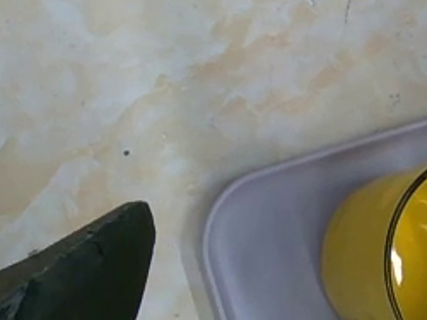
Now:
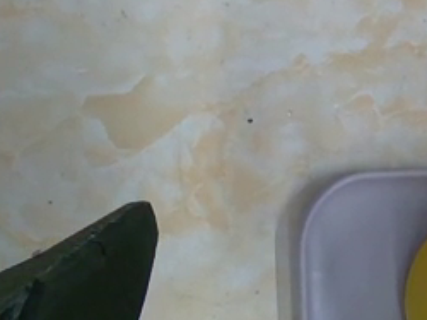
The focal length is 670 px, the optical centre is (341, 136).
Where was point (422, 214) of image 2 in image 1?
[322, 196]
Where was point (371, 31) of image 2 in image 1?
[226, 33]
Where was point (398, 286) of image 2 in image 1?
[315, 271]
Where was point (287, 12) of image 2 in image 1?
[137, 37]
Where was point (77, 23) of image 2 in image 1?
out of view
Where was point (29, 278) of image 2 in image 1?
on the gripper
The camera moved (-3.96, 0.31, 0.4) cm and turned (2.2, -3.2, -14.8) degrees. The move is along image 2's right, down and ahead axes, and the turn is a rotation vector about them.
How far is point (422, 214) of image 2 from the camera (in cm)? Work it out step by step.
In image 1: (322, 196)
Lens distortion: small
Without the rotation = (322, 196) rotated by (-2.2, 3.2, 14.8) degrees = (341, 220)
Shift in x = 341 - 422 = -81 px
Pixels from centre = 341 - 341 = 0 px
Depth = (focal length * move right - pixels from centre * move ahead) / shift = (670 * (-3.96) - 0 * 0.4) / (-81) = (-2653.2 - 0) / (-81) = -2653.2 / (-81) = 32.8 cm
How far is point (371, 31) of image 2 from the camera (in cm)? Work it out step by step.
In image 1: (226, 33)
Lens distortion: small
Without the rotation = (226, 33) rotated by (-2.2, 3.2, 14.8) degrees = (291, 39)
Shift in x = 291 - 371 = -80 px
Pixels from centre = 291 - 341 = -50 px
Depth = (focal length * move right - pixels from centre * move ahead) / shift = (670 * (-3.96) - (-50) * 0.4) / (-80) = (-2653.2 - (-20)) / (-80) = -2633.2 / (-80) = 32.9 cm
